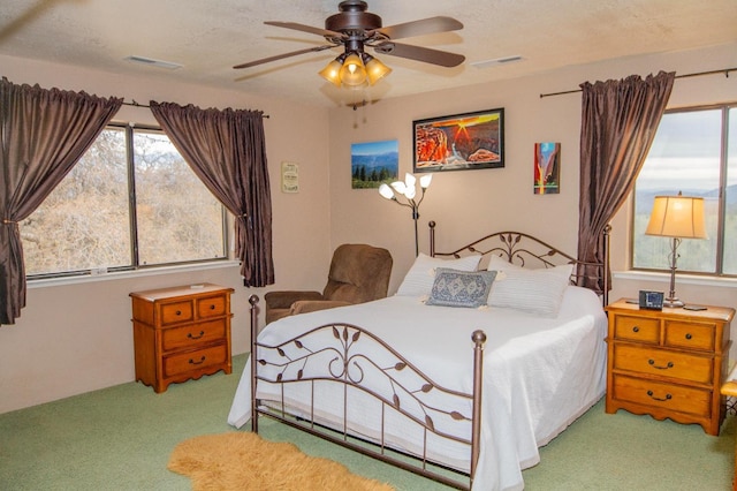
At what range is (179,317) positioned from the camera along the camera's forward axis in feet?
14.4

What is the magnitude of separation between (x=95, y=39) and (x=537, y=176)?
3.38m

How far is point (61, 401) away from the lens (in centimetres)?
411

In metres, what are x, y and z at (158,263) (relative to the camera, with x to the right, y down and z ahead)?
(-1.80, 0.15, 4.78)

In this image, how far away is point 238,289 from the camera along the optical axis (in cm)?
531

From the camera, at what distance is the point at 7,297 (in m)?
3.75

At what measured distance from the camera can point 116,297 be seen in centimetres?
445

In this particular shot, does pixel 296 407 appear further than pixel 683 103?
No

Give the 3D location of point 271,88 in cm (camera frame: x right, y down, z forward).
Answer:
(-88, -142, 502)

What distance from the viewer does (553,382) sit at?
3.11 m

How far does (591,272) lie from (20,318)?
13.8 feet

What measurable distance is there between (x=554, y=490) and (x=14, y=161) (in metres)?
3.94

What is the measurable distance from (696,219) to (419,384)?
2132 millimetres

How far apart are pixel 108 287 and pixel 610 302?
3915mm

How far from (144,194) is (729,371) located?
15.0 ft

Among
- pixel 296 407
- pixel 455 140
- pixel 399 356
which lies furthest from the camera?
pixel 455 140

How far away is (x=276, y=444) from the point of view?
3.24 m

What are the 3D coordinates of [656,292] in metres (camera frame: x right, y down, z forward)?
(1.85, 0.30, 3.58)

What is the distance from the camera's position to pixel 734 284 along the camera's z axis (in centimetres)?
372

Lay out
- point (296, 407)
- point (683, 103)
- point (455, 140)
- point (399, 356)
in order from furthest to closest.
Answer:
point (455, 140) → point (683, 103) → point (296, 407) → point (399, 356)

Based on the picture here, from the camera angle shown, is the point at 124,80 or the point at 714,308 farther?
the point at 124,80

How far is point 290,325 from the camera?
11.4ft

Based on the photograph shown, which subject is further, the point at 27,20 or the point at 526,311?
the point at 526,311
